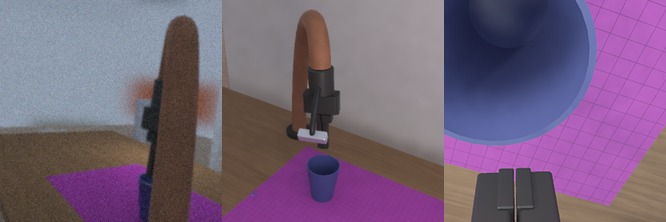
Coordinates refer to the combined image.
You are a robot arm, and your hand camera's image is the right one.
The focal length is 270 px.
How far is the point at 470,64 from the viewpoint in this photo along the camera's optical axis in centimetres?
17.3

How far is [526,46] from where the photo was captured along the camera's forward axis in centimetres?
20.6

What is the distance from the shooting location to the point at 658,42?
0.224 m

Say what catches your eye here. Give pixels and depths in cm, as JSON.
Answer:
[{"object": "cup", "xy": [487, 40], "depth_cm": 20.7}]

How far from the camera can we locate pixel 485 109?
149mm

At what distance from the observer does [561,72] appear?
0.145 meters

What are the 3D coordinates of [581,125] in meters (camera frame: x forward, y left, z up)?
(0.260, -0.024, -0.013)

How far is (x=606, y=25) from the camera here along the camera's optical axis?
21.3cm

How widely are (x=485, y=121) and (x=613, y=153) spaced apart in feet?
0.562

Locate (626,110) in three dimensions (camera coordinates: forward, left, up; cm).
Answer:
(25.5, -6.3, 0.1)

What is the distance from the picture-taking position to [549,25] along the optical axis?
0.184 meters

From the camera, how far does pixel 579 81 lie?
123mm
